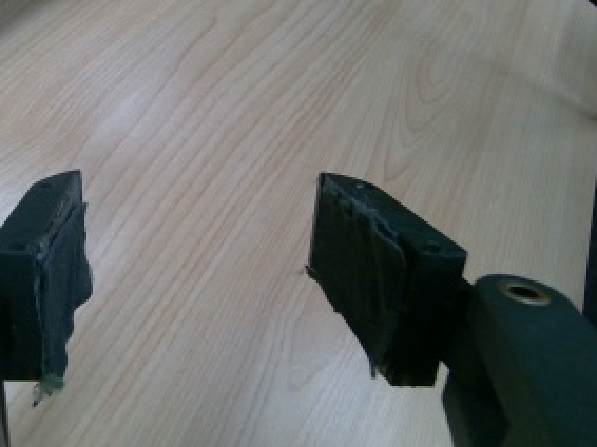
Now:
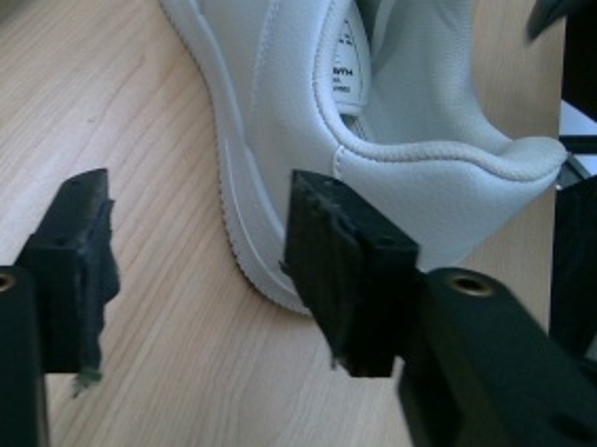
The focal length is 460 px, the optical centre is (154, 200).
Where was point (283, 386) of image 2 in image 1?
[332, 322]
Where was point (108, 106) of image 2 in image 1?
[183, 57]
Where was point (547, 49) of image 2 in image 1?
[594, 59]
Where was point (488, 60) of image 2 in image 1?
[535, 62]
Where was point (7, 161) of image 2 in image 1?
[92, 92]
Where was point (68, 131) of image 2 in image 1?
[146, 74]
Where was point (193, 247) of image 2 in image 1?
[254, 189]
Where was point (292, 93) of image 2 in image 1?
moved
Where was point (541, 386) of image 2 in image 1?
on the gripper
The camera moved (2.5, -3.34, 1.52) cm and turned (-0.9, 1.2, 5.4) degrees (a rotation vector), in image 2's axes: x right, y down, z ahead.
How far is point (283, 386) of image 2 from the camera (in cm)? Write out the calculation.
In image 1: (332, 322)
Lens distortion: small
Corrected for the turn = (332, 322) rotated by (0.9, -1.2, -5.4) degrees = (331, 297)
Shift in y = 297 - 386 = -89 px
Pixels from centre = 297 - 200 = 97 px
Depth = (focal length · move down - pixels from centre · move ahead) / shift = (460 · (-3.34) - 97 · 1.52) / (-89) = (-1536.4 - 147.44) / (-89) = -1683.84 / (-89) = 18.9 cm
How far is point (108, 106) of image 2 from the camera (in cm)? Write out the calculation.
In image 1: (183, 57)
Lens distortion: small
Corrected for the turn = (183, 57) rotated by (0.9, -1.2, -5.4) degrees = (159, 48)
Shift in y = 48 - 106 = -58 px
Pixels from centre = 48 - 200 = -152 px
Depth = (focal length · move down - pixels from centre · move ahead) / shift = (460 · (-3.34) - (-152) · 1.52) / (-58) = (-1536.4 - (-231.04)) / (-58) = -1305.36 / (-58) = 22.5 cm
